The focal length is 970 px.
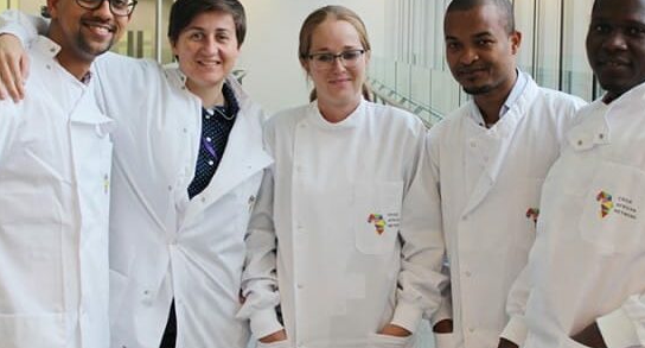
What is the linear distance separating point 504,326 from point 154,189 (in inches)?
39.1

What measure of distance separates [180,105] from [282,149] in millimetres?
326

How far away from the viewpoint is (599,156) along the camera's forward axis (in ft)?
6.74

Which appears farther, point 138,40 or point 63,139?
point 138,40

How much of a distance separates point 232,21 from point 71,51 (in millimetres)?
514

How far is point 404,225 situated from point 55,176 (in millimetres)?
991

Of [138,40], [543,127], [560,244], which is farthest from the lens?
[138,40]

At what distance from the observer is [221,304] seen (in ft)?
8.86

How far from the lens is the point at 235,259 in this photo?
271 cm

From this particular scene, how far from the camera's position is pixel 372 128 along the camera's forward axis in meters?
2.77

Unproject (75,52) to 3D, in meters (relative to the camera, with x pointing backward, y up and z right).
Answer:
(-2.38, 0.30, -0.61)

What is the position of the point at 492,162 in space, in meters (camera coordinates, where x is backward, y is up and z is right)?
(-2.49, 0.03, 0.44)

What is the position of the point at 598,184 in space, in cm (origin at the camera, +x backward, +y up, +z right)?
(-202, -2, 58)

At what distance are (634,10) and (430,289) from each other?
97 centimetres

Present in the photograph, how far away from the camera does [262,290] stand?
8.85 ft

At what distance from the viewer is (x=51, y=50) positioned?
2322mm

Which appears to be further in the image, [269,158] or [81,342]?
[269,158]

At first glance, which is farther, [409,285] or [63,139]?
[409,285]

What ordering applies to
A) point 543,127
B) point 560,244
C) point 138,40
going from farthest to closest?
point 138,40 > point 543,127 > point 560,244

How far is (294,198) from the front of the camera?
8.90 ft

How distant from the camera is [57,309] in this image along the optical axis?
2205mm

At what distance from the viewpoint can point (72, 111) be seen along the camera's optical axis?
2.27 meters

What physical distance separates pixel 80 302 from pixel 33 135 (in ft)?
1.32
